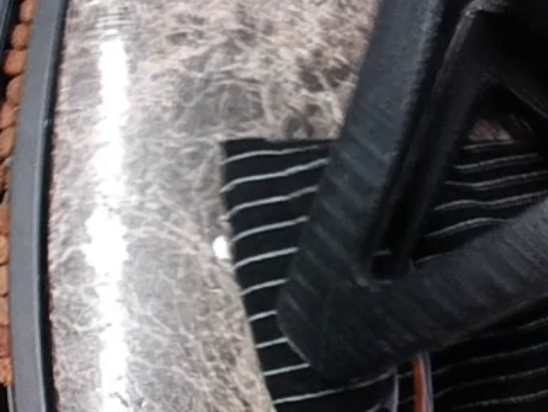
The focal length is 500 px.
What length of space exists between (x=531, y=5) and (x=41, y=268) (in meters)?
0.112

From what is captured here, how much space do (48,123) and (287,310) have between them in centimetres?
8.4

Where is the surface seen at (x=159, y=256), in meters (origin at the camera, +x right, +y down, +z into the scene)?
(-0.026, 0.012, 0.111)

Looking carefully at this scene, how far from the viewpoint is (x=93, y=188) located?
11.3 cm

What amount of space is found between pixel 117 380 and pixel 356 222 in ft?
0.243

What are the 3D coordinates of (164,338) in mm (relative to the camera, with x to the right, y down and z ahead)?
(-25, 30, 108)

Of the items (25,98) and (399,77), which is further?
(25,98)

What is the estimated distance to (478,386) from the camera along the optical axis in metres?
0.106

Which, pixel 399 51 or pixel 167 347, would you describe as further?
pixel 167 347

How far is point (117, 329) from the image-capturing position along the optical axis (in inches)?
4.24

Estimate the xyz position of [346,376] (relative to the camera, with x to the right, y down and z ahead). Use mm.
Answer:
(9, 22, 62)

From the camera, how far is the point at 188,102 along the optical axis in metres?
0.118

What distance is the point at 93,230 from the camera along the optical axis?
4.38 inches

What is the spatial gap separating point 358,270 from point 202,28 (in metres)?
0.087

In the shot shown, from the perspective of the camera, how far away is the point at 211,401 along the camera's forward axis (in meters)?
0.106

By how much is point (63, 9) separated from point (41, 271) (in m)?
0.069

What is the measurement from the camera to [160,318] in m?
0.109

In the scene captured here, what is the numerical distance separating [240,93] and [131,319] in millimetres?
59

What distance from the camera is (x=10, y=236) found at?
0.362 feet

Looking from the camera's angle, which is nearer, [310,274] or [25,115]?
[310,274]

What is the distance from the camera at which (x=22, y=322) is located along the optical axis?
0.350 ft
